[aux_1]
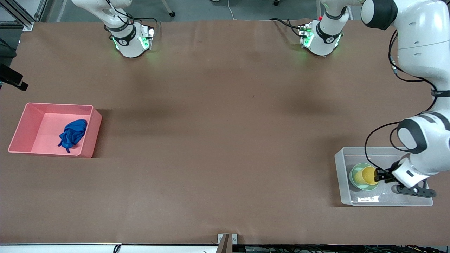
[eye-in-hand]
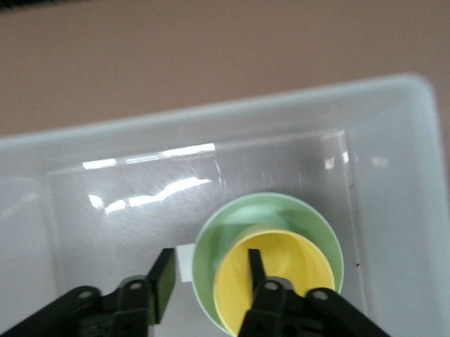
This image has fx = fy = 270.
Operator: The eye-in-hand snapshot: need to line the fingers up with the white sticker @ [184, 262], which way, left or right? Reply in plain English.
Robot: Left, I think.
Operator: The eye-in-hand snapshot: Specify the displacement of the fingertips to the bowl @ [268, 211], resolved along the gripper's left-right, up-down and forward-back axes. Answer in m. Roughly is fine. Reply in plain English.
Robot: 0.05 m right, 0.02 m up and 0.07 m forward to get there.
